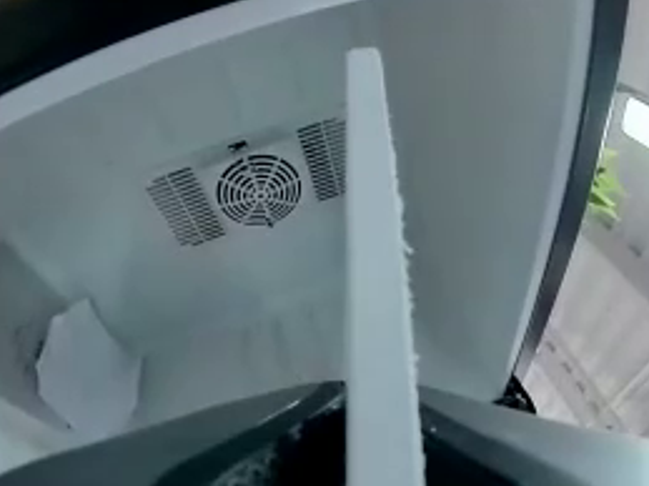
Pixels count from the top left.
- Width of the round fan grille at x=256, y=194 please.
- About 7.5 centimeters, judging by the image.
